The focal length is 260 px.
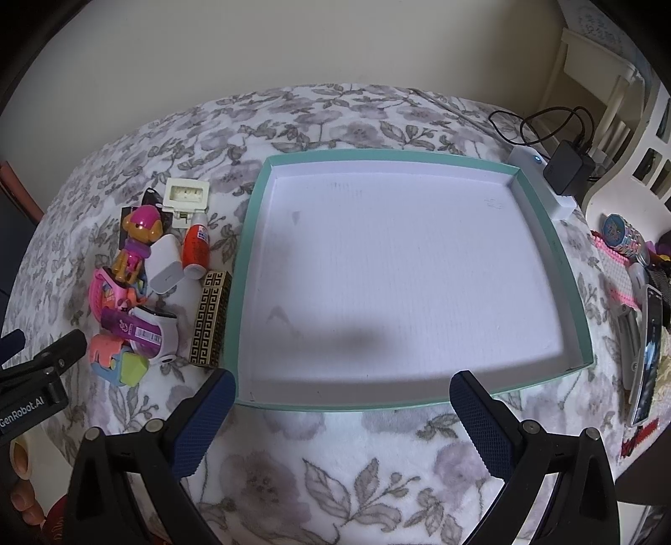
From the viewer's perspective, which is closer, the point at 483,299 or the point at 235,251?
the point at 483,299

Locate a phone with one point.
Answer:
(648, 352)

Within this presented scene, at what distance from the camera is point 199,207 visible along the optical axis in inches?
9.02

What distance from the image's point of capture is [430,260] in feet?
0.676

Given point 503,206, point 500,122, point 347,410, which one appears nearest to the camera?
point 347,410

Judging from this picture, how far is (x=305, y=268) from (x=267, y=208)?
0.079 m

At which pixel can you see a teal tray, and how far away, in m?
(545, 235), 0.200 m

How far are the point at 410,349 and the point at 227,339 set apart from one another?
0.419 ft

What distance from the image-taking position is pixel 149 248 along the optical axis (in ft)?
0.635

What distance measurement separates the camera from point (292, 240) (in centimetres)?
21.9

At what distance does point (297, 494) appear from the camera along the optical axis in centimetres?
13.9

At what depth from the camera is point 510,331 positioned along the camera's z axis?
7.02 inches

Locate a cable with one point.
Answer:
[581,133]

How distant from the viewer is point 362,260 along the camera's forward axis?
0.208m

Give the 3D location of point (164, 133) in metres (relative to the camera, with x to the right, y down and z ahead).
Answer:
(-0.357, -0.328, 0.354)

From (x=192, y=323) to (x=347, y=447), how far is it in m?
0.159

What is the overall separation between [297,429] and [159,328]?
0.450 feet

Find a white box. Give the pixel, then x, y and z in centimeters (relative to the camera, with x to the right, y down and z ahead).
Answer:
(541,185), at (25.0, -13.7, 22.6)

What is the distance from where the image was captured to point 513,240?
214 millimetres

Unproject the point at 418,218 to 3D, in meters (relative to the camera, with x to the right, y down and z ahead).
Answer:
(0.072, -0.071, 0.224)

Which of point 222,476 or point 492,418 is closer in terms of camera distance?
point 492,418
